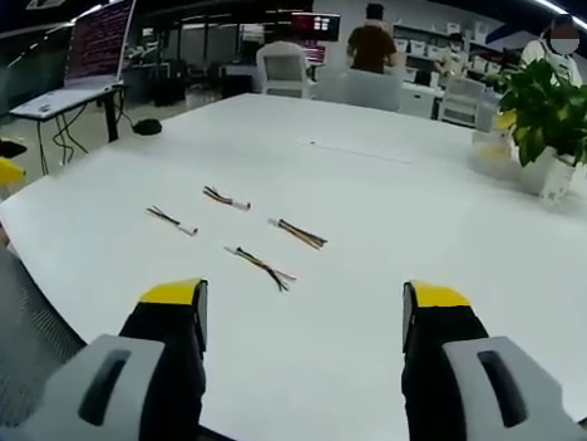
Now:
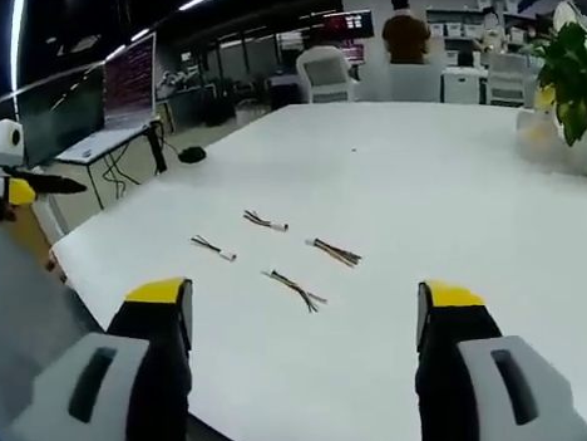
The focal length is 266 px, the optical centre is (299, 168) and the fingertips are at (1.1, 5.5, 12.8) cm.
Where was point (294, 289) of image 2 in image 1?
[261, 267]
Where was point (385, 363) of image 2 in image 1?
[360, 344]
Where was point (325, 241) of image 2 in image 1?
[290, 223]
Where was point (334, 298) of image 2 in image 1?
[302, 278]
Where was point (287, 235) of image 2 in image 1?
[250, 214]
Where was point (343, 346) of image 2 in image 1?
[316, 325]
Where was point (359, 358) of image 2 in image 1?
[333, 339]
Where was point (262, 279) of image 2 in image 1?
[226, 255]
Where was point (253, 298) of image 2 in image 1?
[218, 273]
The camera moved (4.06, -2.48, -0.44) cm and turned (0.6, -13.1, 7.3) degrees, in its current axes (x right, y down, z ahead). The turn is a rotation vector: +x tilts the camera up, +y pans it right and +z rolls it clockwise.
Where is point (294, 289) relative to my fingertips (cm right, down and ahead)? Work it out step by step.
Same point in image 1: (261, 267)
Lens distortion: small
Corrected for the turn = (261, 267) rotated by (-0.6, 13.1, -7.3) degrees = (335, 270)
Shift in x = 335 − 294 = 41 px
Pixels from centre = 335 − 299 = 36 px
Depth = (focal length × move right − pixels from centre × move ahead) ÷ shift = (266 × 4.06 − 36 × (-0.44)) ÷ 41 = (1079.96 − (-15.84)) ÷ 41 = 1095.8 ÷ 41 = 26.7 cm
Right of the camera ≈ -0.6 cm
Down from the camera ≈ 13.2 cm
Offset = (right, down, depth) − fingertips = (-0.6, 13.2, 26.7) − (1.1, 5.5, 12.8) = (-1.7, 7.7, 13.9) cm
Between the fingers? no
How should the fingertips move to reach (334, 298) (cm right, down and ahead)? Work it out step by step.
Same point in image 1: (302, 278)
Lens distortion: large, but it has little effect on this depth
Corrected for the turn = (302, 278) rotated by (-0.6, 13.1, -7.3) degrees = (379, 280)
Shift in x = 379 − 334 = 45 px
Pixels from centre = 379 − 299 = 80 px
Depth = (focal length × move right − pixels from centre × move ahead) ÷ shift = (266 × 4.06 − 80 × (-0.44)) ÷ 45 = (1079.96 − (-35.2)) ÷ 45 = 1115.16 ÷ 45 = 24.8 cm
Right of the camera ≈ 3.6 cm
Down from the camera ≈ 13.3 cm
Offset = (right, down, depth) − fingertips = (3.6, 13.3, 24.8) − (1.1, 5.5, 12.8) = (2.5, 7.8, 12.0) cm
Between the fingers? no
